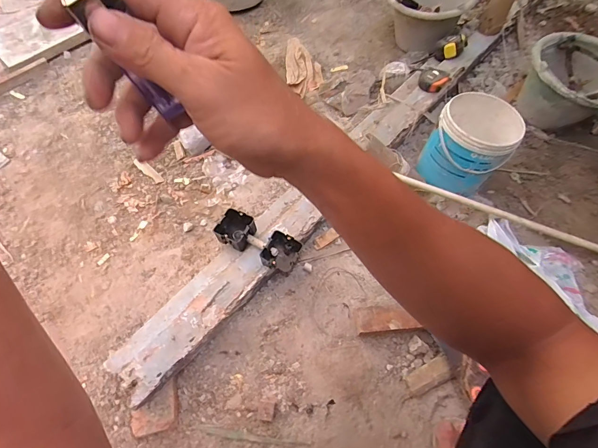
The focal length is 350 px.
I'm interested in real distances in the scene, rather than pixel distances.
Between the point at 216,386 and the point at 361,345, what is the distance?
29.4cm

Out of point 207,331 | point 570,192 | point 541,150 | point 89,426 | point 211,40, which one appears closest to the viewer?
point 211,40

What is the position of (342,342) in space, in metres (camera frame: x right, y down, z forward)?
(0.082, 0.231, 0.691)

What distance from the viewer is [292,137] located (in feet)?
0.638

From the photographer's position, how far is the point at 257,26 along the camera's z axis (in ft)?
4.235

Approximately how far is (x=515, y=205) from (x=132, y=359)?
2.949 ft

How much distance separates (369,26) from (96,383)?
137.3cm

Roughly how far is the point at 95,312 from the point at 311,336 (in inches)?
18.67

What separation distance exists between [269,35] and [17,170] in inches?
36.49

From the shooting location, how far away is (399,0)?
1011 millimetres

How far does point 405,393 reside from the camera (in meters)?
0.668

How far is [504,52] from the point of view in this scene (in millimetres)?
1165

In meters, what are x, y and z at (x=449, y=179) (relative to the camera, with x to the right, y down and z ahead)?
(0.357, -0.107, 0.856)

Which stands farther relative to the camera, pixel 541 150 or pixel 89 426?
pixel 541 150

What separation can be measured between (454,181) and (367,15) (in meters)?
0.823

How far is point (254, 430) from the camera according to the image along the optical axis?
2.110 ft

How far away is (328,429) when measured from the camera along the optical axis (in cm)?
63.9

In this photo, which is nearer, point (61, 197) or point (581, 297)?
point (581, 297)

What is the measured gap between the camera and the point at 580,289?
0.745m

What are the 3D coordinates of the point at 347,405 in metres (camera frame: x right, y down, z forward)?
(0.088, 0.334, 0.652)

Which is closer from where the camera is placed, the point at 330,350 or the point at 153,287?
the point at 330,350

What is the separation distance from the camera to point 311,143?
0.200 metres

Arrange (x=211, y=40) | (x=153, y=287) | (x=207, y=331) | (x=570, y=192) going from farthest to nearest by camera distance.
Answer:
1. (x=570, y=192)
2. (x=153, y=287)
3. (x=207, y=331)
4. (x=211, y=40)
